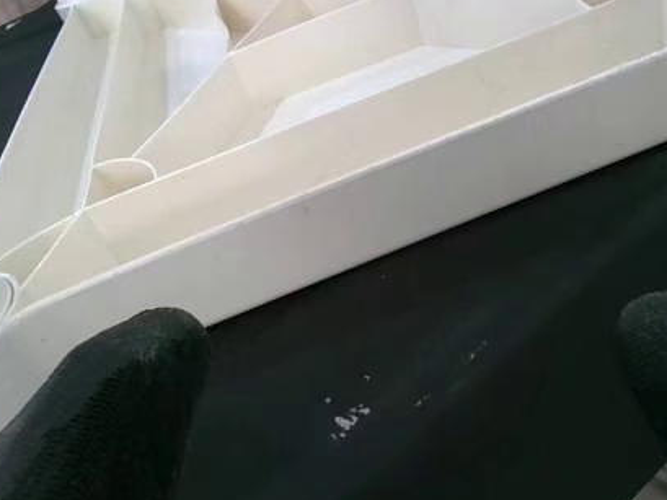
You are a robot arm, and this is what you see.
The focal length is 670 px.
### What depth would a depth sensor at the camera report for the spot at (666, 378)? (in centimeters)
8.4 centimeters.

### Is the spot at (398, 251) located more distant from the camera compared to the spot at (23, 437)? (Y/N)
Y.

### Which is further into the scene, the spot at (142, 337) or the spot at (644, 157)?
The spot at (644, 157).

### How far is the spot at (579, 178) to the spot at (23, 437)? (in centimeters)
18.5 centimeters.

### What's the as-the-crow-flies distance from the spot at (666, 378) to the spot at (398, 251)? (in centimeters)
12.7 centimeters.

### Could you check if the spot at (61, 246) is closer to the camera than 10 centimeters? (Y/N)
N.

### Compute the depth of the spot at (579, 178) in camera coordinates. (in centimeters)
21.0 centimeters.

